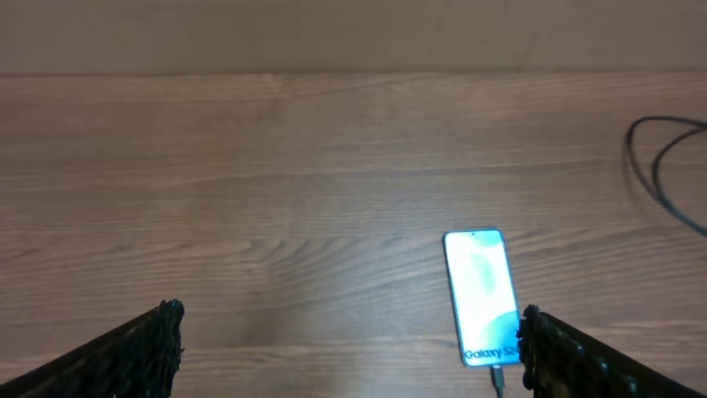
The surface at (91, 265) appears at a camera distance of 43 centimeters.
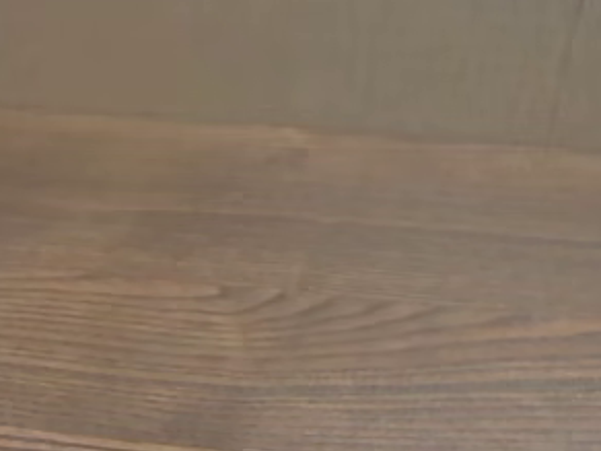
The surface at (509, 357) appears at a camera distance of 36 centimeters.
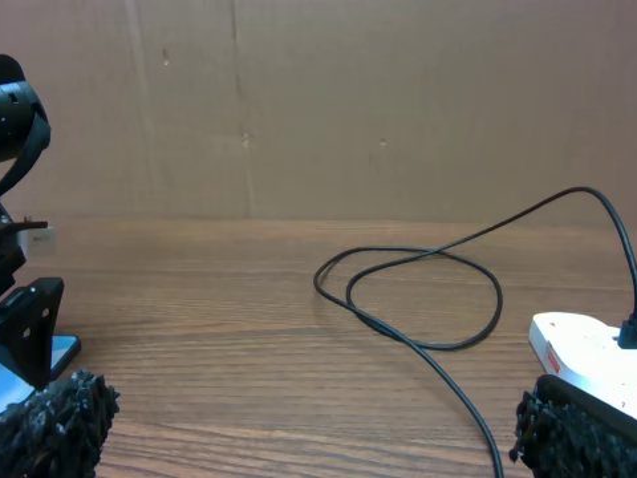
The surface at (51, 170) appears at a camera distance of 66 centimeters.
